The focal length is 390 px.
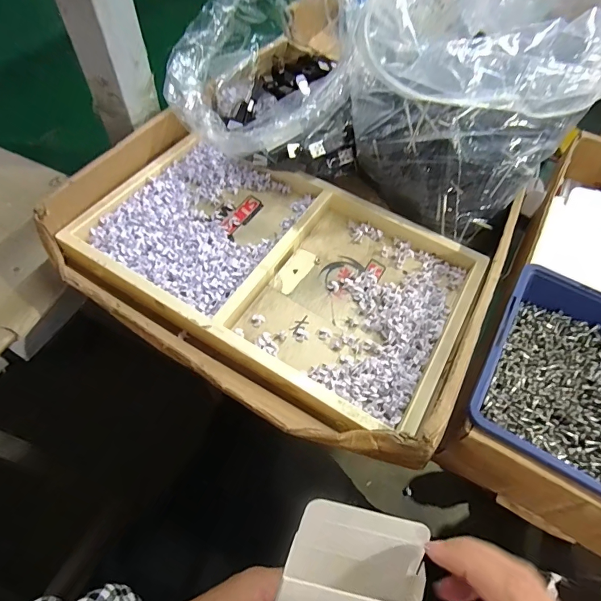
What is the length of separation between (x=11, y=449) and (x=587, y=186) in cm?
73.4

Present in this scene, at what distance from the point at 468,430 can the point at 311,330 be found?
0.442ft

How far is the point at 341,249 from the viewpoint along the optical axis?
367mm

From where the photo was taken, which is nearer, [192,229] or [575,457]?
[575,457]

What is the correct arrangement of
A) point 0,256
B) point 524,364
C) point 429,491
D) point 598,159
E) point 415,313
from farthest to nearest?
point 429,491
point 598,159
point 0,256
point 415,313
point 524,364

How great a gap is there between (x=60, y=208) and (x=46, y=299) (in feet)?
0.254

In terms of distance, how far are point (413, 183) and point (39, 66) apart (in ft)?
1.970

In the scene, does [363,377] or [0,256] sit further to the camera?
[0,256]

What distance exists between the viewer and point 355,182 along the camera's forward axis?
432 mm

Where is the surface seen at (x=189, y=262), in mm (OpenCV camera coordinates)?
(-96, -33, 337)

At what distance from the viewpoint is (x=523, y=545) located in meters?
0.841

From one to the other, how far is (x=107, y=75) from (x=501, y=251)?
14.21 inches

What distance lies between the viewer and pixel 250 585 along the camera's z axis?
0.756 ft

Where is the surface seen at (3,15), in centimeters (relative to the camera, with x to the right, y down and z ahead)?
(-75.6, -72.6, 98.9)

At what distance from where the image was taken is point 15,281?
0.338 meters

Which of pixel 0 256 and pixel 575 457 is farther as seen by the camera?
pixel 0 256

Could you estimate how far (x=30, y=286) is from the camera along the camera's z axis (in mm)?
336

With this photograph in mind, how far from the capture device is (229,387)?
26.8cm

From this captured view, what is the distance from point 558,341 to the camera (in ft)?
0.963

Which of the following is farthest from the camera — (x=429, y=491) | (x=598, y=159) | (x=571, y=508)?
(x=429, y=491)

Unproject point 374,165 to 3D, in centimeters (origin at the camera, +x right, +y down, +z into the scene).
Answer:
(6.8, -12.5, 36.0)

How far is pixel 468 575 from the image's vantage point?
0.182 m

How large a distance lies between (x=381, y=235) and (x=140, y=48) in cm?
26.7
